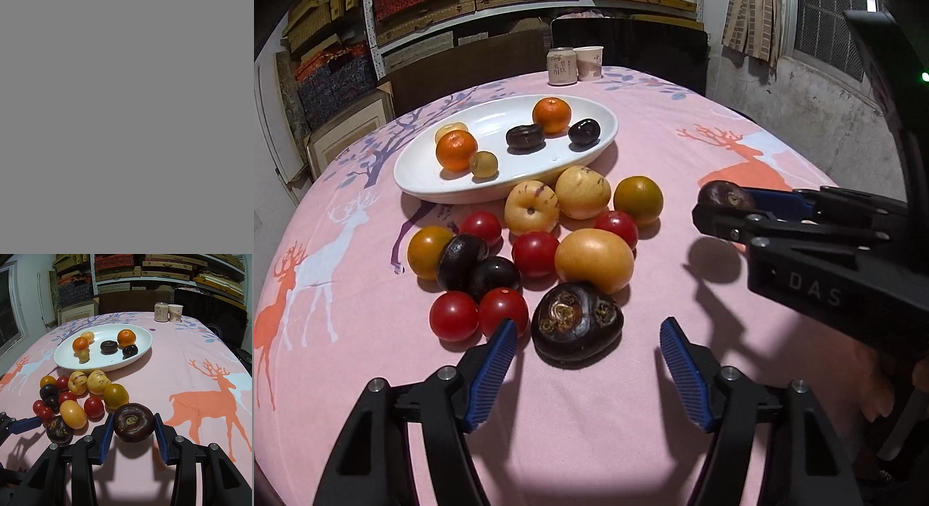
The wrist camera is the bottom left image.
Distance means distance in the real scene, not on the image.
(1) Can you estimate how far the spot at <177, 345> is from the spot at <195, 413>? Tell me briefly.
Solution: Roughly 219 mm.
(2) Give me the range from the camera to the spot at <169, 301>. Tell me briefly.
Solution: The spot at <169, 301> sits about 1037 mm away.
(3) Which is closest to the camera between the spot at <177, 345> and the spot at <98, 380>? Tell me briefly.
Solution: It's the spot at <98, 380>.
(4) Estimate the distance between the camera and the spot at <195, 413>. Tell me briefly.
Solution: 152 mm, roughly.
